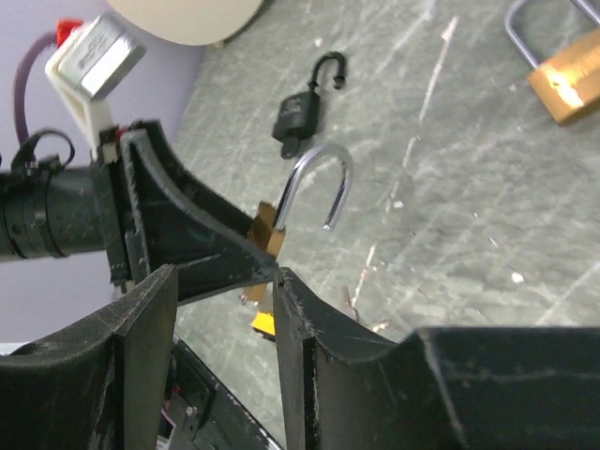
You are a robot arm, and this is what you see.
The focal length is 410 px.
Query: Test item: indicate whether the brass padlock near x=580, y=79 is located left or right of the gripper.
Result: right
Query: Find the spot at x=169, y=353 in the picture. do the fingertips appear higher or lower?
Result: higher
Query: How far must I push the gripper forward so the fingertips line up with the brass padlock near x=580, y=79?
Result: 157 millimeters
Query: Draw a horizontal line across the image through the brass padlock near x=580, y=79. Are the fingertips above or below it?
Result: below
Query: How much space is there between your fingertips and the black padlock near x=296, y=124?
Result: 342 millimeters
